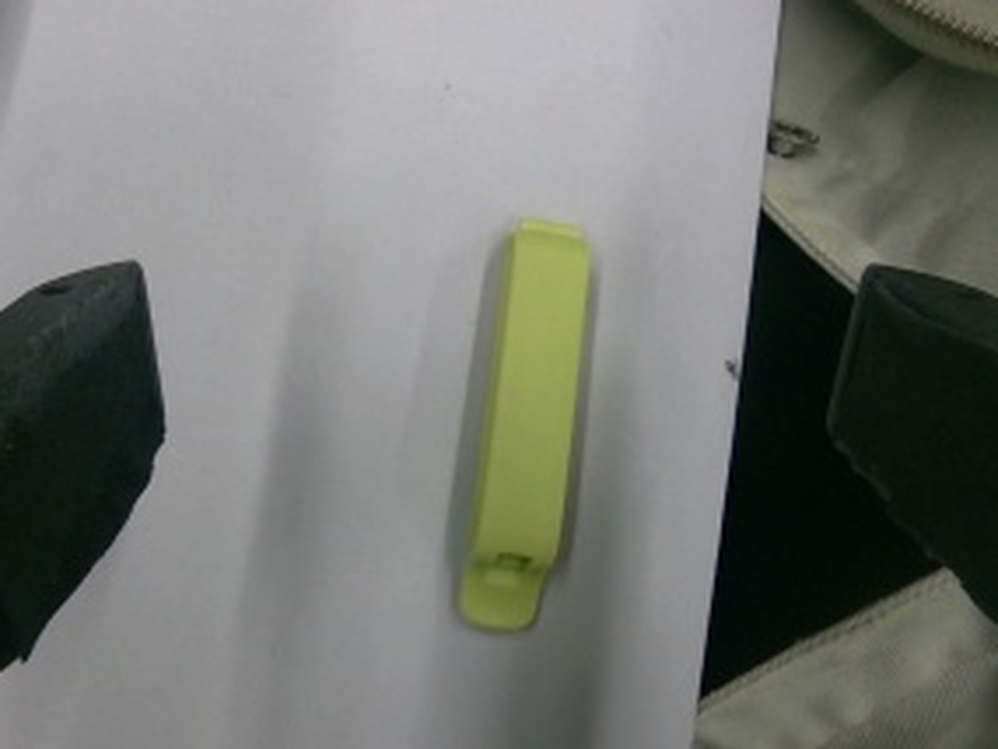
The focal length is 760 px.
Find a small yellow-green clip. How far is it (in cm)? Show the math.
Location: (527, 418)
Edge pixels: (501, 627), (557, 225)
Span in the image = sqrt((557 - 501)^2 + (627 - 225)^2) = 406 px
Real span: about 6.8 cm
Distance from the camera = focal length * real span / span in the image = 760 * 6.8 / 406 = 12.7 cm
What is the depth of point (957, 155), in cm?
19.1
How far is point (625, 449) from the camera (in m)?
0.134
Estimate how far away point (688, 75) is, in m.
0.143
